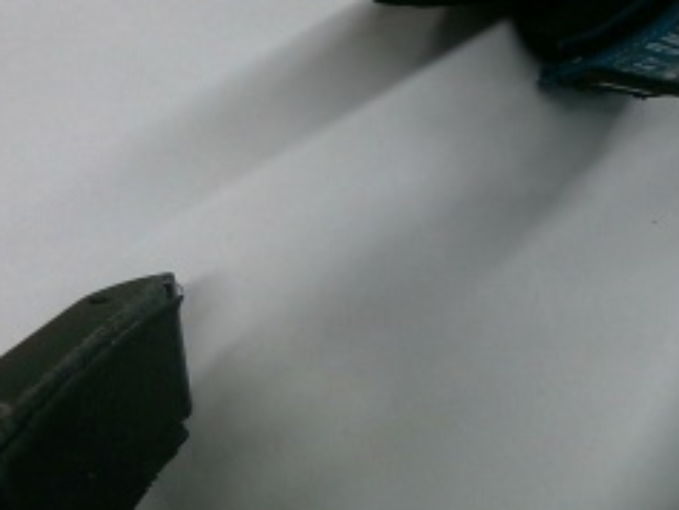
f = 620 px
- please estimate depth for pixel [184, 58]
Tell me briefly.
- Maybe 144 millimetres.
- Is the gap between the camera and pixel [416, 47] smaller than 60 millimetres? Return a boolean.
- false
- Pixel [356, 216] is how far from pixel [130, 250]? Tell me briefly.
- Just about 43 millimetres.
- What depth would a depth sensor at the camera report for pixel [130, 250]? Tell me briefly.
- About 125 millimetres.
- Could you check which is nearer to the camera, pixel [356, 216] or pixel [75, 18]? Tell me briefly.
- Pixel [356, 216] is the nearer one.
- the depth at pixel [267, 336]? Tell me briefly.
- Around 114 millimetres.
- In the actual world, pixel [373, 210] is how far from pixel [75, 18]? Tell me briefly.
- They're about 87 millimetres apart.
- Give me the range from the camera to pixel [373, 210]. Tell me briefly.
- It's roughly 122 millimetres from the lens.
